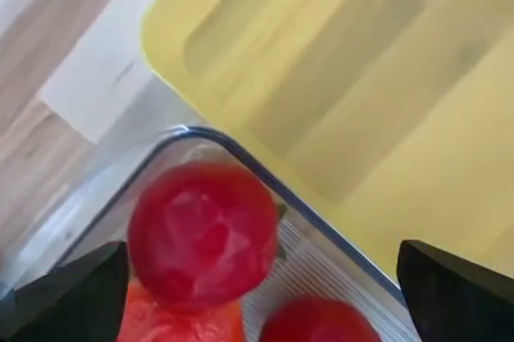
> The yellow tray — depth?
23.4 cm
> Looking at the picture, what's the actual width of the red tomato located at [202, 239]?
6.4 cm
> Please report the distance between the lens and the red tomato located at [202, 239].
16.7 cm
